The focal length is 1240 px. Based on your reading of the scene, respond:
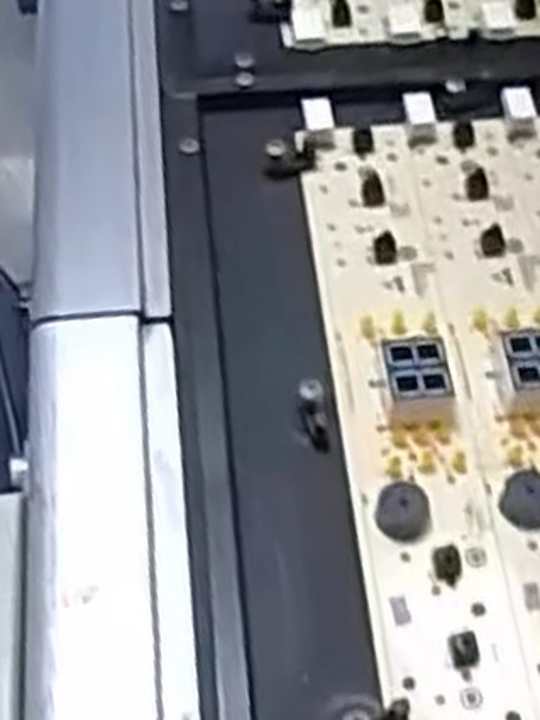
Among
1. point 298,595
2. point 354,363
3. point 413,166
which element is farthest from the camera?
point 413,166

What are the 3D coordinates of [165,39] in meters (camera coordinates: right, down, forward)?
(-0.044, -0.135, 0.516)

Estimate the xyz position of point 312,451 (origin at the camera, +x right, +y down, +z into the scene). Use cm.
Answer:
(1.4, 3.0, 41.1)

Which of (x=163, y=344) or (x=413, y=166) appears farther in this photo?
(x=413, y=166)

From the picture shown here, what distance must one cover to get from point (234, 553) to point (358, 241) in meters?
0.133

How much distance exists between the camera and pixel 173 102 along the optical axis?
493 millimetres

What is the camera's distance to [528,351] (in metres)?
0.414

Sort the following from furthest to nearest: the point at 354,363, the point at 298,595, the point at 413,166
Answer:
the point at 413,166 > the point at 354,363 > the point at 298,595

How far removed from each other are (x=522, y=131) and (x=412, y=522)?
7.15 inches

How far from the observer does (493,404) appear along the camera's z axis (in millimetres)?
424

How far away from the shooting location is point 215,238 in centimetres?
46.0

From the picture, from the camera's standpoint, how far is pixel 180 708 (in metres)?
0.358

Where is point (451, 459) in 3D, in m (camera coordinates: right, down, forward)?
(0.060, 0.033, 0.411)

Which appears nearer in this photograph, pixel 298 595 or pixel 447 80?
pixel 298 595

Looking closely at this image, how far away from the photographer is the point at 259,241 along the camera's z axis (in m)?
0.461

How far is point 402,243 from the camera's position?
1.509 ft

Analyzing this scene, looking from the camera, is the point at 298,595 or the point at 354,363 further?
the point at 354,363

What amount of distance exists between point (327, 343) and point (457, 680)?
125mm

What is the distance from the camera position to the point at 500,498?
403 mm

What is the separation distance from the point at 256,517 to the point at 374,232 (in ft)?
0.412

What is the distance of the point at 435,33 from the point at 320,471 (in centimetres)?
21.7

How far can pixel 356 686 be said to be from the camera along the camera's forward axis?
1.210 ft

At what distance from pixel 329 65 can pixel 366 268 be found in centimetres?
10.6
